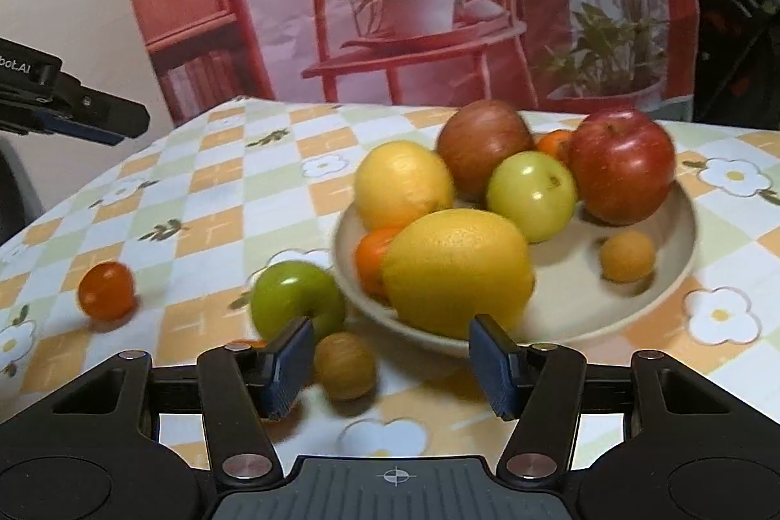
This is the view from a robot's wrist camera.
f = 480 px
[request] Suppose the beige plate at [572, 306] gets nudged to the left in the picture; would it end up more centred?
[reply] yes
[request] If this photo were printed and then turned round through a half circle, which side would the red apple at [619, 154] be on, right or left?
[reply] left
[request] Should I tell someone to clear more table space for the red apple at [619, 154] than for the small brown fruit at [346, 368]?
[reply] yes
[request] Placing cropped thumbnails of the small brown fruit at [346, 368] and the green apple at [533, 193] side by side in their original left-to-right order, which would be at the left end, the green apple at [533, 193] or the small brown fruit at [346, 368]?
[reply] the small brown fruit
[request] To bring the green apple at [533, 193] to the middle of the view, should the image content be dragged left or right?
[reply] left
[request] If a divider is placed between the small brown fruit at [346, 368] and the red apple at [619, 154], on which side of it in the image does the red apple at [619, 154] end up, right or left?
[reply] right
